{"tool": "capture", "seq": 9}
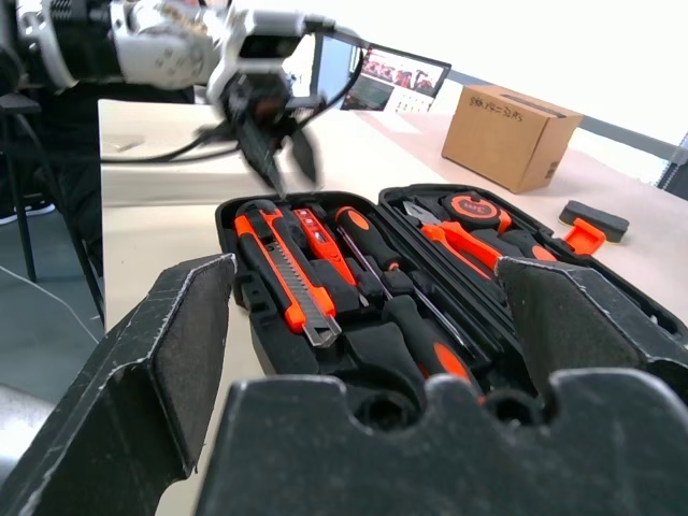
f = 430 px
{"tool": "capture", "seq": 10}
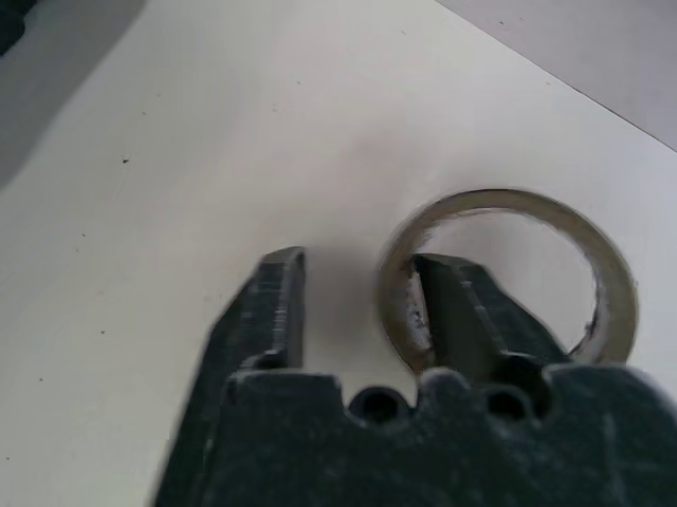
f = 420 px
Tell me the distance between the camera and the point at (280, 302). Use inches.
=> 3.0 inches
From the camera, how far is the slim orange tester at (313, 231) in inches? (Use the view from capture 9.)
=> 13.1 inches
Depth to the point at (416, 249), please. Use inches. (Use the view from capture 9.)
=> 12.7 inches
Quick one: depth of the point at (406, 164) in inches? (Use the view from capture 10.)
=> 4.8 inches
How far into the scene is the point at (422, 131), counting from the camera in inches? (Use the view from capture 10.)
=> 4.9 inches
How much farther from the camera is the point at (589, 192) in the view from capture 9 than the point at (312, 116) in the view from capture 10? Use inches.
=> 19.3 inches
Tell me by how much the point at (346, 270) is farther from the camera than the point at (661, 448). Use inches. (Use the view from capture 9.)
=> 10.3 inches
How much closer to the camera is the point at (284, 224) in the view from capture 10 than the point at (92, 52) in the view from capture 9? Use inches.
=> 7.4 inches
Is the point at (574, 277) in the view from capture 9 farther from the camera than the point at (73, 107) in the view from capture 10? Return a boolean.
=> False
